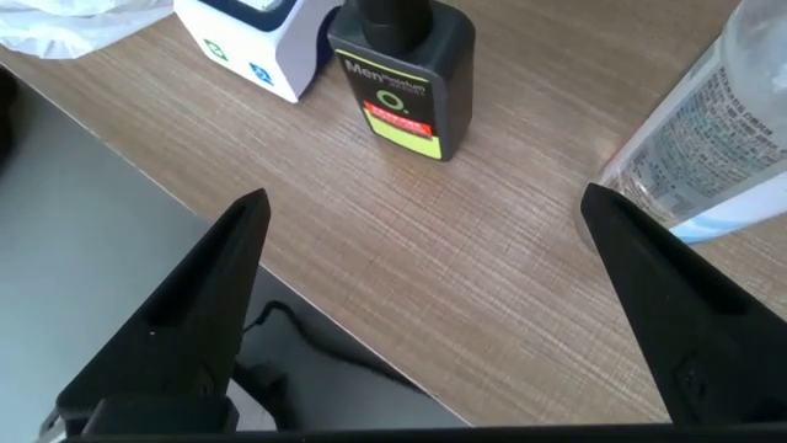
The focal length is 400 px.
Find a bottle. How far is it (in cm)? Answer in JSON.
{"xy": [402, 41], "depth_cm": 16.7}
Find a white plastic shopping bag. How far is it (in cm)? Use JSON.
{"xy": [51, 28], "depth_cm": 31.3}
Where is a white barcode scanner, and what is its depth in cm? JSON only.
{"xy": [261, 36], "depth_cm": 24.2}
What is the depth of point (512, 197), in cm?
24.9
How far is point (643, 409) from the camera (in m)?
0.21
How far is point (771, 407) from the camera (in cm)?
6.0
